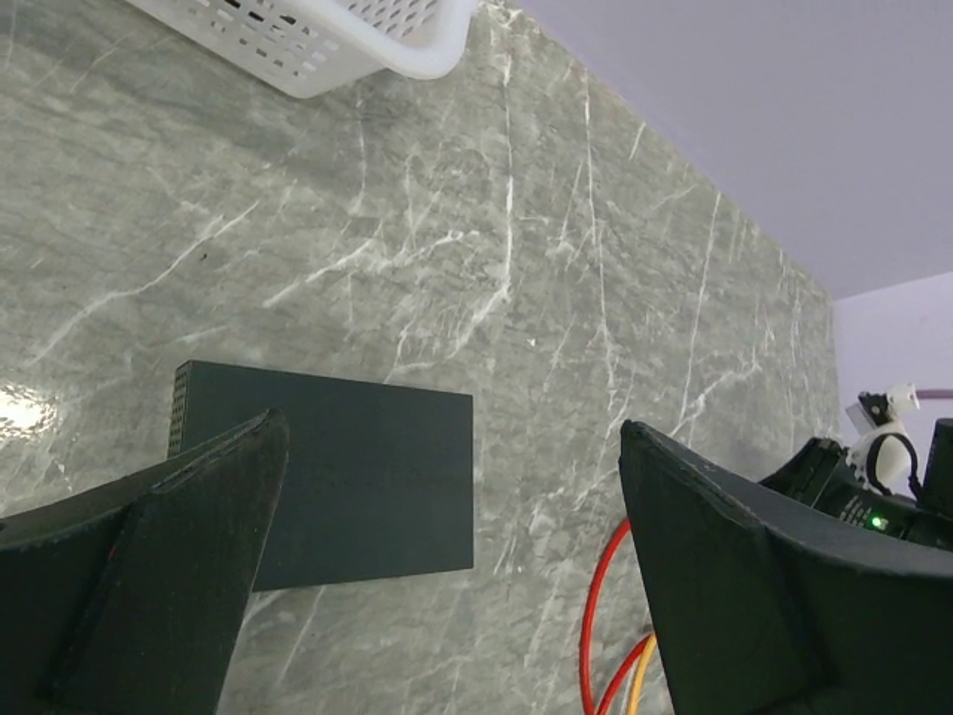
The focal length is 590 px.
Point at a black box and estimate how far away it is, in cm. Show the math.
Pixel: (375, 505)
Edges: (320, 377), (320, 583)
Apparent size = 583 - 377 = 206 px
Real size ~ 9.7 cm
Distance = focal length * real size / apparent size = 590 * 9.7 / 206 = 27.8 cm
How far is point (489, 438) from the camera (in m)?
0.386
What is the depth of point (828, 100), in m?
0.551
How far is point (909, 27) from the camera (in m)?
0.477
